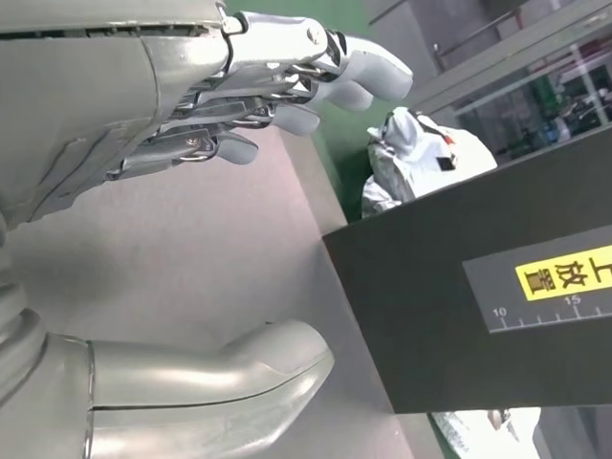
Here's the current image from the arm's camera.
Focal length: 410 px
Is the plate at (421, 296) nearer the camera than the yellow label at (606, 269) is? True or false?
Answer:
False.
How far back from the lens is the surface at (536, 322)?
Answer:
Around 26.0 centimeters.
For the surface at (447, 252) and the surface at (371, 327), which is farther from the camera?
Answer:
The surface at (371, 327).
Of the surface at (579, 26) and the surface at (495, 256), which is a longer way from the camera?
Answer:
The surface at (579, 26).
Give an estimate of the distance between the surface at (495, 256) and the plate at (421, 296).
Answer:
Around 6.0 centimeters.
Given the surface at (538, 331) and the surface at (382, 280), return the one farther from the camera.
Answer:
The surface at (382, 280).
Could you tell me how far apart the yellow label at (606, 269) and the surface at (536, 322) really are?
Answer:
Around 5.1 centimeters.
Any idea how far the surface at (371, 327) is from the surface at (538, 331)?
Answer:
Around 11.6 centimeters.
